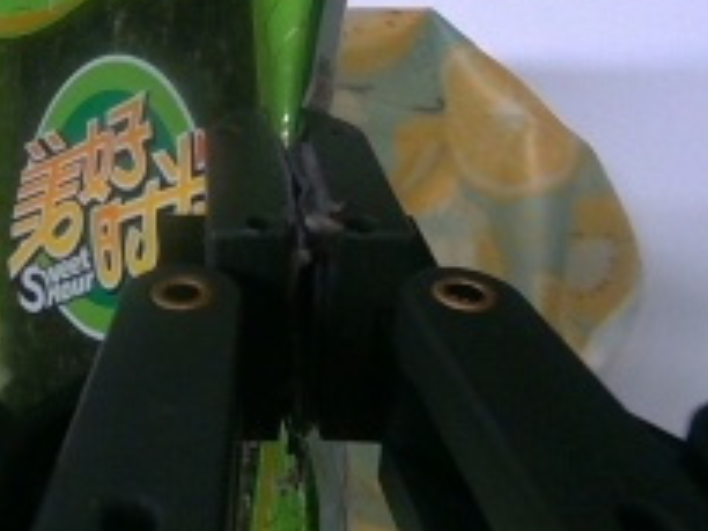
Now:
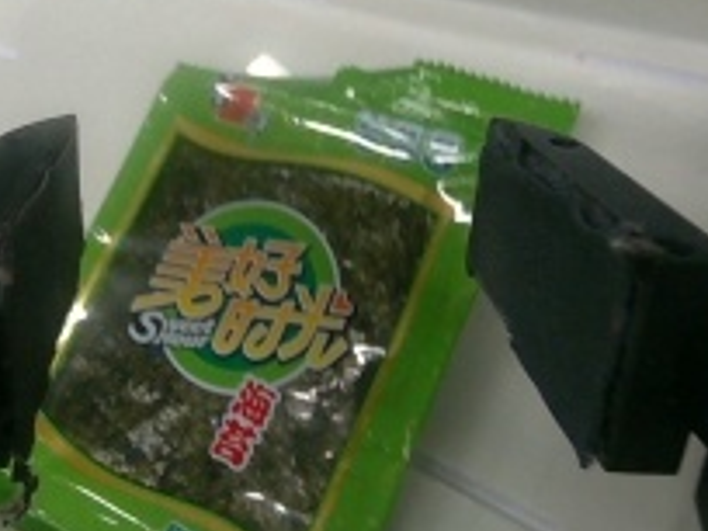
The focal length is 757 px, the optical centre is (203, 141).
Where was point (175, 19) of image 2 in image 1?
out of view
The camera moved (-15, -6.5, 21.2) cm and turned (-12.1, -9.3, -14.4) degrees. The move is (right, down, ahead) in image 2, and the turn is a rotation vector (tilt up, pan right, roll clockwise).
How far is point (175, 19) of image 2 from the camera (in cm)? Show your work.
Same point in image 1: out of view, so can't triangulate
Depth by eye ≈ 28.1 cm
